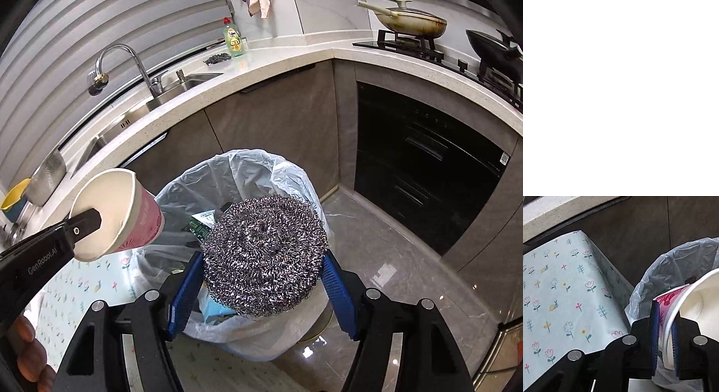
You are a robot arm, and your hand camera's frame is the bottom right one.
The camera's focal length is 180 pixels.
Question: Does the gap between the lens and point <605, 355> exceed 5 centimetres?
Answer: Yep

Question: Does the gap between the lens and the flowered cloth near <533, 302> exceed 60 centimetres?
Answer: Nope

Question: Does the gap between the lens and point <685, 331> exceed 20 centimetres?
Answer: Nope

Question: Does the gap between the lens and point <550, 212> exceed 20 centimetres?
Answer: Yep

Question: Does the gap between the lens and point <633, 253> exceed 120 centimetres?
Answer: Nope

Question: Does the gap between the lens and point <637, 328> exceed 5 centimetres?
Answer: Yep

